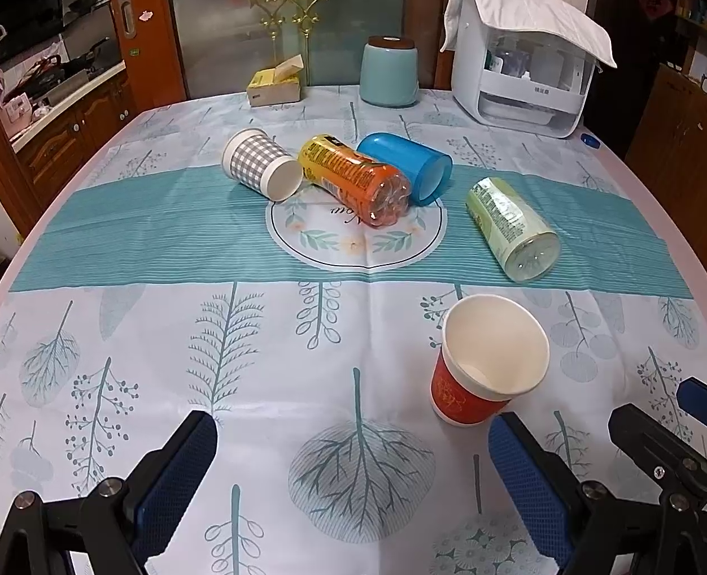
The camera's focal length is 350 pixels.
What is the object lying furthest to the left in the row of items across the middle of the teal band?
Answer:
It is a paper cup with a checked pattern, lying on its side.
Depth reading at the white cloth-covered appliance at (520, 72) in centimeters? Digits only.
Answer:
48.4
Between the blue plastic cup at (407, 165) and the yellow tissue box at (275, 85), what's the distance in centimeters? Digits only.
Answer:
39.7
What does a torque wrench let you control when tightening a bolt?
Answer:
How much turning force is applied
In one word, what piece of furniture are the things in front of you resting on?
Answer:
Table
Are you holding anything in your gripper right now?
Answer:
No, my gripper is open and isn't holding anything.
